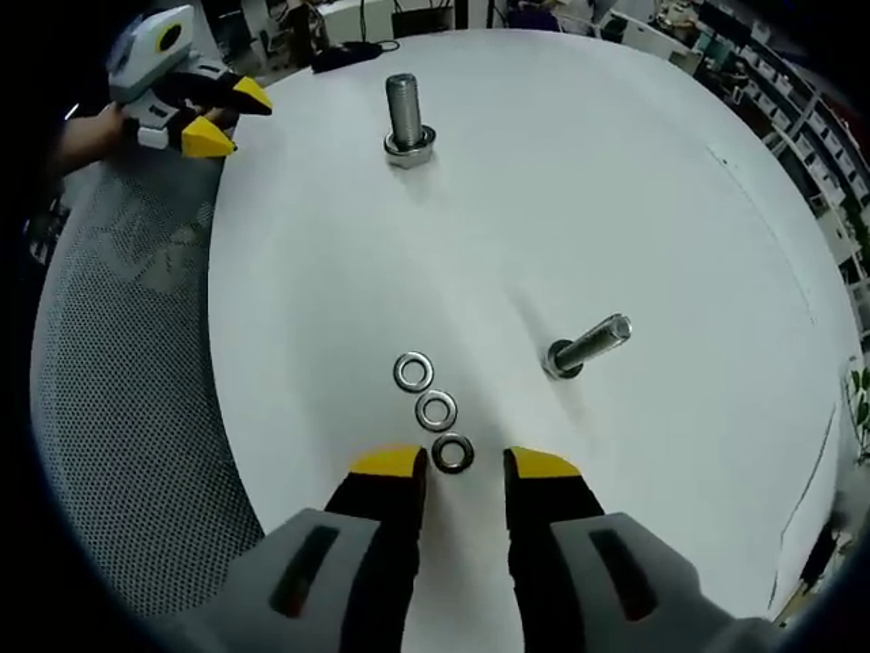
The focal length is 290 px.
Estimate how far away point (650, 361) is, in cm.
13.5
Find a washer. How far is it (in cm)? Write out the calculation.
Pixel: (432, 395)
Edges: (415, 410), (456, 410)
Size in pixels = 456 - 415 = 41 px
Real size ≈ 1.9 cm
Distance = focal length × real size / size in pixels = 290 × 1.9 / 41 = 13.4 cm
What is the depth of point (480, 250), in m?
0.158
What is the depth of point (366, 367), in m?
0.139
